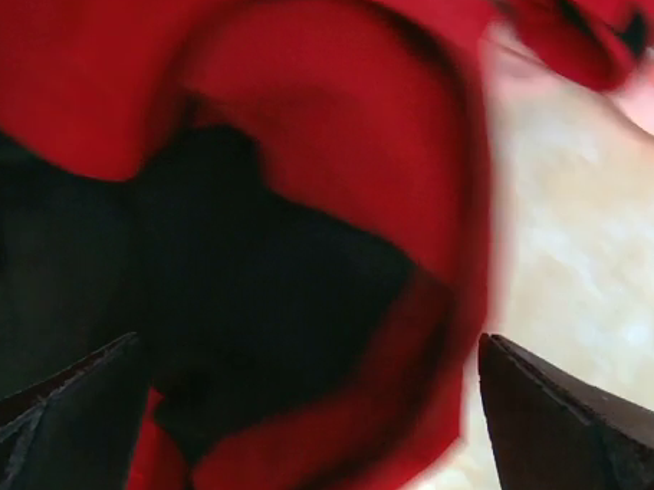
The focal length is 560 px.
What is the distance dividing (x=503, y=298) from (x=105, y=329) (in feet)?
0.695

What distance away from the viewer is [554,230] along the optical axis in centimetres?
32.7

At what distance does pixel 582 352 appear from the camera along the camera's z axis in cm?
32.1

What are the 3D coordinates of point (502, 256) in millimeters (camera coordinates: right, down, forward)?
(99, 7, 321)

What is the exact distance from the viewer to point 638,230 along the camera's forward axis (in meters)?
0.336

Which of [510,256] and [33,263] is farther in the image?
[510,256]

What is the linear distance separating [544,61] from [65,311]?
27.9 centimetres

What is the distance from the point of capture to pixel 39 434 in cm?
8.7

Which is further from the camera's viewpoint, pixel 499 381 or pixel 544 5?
pixel 544 5

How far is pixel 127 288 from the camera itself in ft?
0.729

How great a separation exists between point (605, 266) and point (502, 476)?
239mm

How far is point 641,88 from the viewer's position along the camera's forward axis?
1.088 ft

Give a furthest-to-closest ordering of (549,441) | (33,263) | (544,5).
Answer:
(544,5) > (33,263) > (549,441)

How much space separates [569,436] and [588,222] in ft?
0.869

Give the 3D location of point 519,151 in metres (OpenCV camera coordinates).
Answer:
(0.110, -0.053, 0.328)

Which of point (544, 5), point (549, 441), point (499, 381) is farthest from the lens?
point (544, 5)

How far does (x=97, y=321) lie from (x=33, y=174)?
6.3 centimetres

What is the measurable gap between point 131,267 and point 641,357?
0.287 metres

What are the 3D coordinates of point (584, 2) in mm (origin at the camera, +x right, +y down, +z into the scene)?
(118, -111, 266)

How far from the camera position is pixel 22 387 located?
220 millimetres

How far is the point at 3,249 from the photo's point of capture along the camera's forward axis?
21.6 cm

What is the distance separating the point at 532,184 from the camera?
0.328 meters
